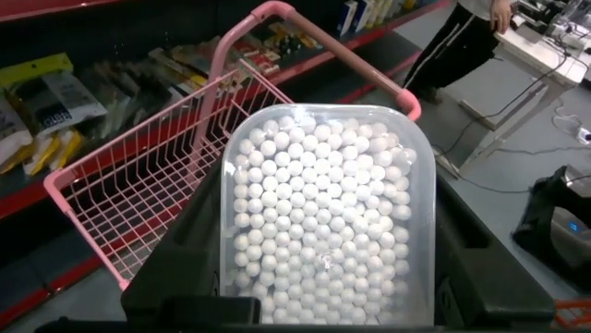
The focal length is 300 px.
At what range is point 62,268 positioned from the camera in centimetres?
96.1

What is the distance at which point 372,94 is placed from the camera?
2.003 metres

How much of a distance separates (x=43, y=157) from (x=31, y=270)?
0.463 m

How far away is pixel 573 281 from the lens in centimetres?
156.0

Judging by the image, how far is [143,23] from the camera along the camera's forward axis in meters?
0.931

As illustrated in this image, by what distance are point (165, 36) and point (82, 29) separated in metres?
0.249

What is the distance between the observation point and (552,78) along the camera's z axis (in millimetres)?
1338

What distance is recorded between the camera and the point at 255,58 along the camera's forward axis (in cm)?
112.6

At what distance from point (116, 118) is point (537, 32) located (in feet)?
5.969

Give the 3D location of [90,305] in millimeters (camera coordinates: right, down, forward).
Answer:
(-665, 450, 999)

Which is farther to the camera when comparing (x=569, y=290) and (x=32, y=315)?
(x=569, y=290)

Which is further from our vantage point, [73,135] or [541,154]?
[541,154]

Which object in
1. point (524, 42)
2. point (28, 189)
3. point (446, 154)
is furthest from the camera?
point (446, 154)

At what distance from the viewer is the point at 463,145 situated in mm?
2062

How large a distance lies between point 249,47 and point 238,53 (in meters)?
0.059

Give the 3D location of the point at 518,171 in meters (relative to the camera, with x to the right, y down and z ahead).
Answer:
(1.489, 0.024, 2.018)

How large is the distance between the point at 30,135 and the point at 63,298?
0.594 meters

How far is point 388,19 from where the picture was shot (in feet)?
5.310

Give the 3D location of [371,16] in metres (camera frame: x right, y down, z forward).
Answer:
(0.371, -0.723, 1.452)

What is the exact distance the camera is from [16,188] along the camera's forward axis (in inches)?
27.29

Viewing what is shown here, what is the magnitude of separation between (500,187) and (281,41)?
1.621 m

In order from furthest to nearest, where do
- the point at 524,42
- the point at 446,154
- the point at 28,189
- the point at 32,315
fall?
the point at 446,154
the point at 524,42
the point at 32,315
the point at 28,189

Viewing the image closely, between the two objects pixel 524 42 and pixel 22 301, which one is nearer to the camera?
pixel 22 301
